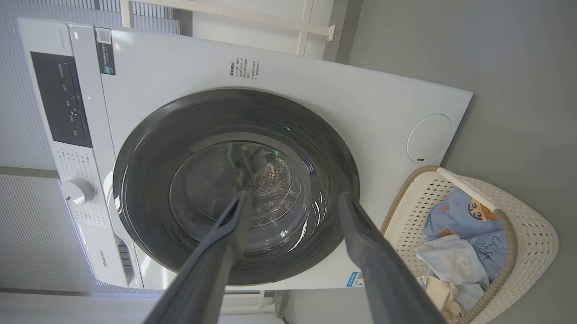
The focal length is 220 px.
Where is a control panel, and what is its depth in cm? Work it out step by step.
Position in the image: (60, 98)
Endpoints: (52, 54), (72, 144)
Apparent span = sqrt((72 - 52)^2 + (144 - 54)^2) = 92 px
True span: about 14.3 cm
Depth = focal length * true span / apparent span = 220 * 14.3 / 92 = 34.2 cm
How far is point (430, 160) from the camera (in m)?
0.475
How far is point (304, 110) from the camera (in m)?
0.340
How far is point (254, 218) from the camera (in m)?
0.532
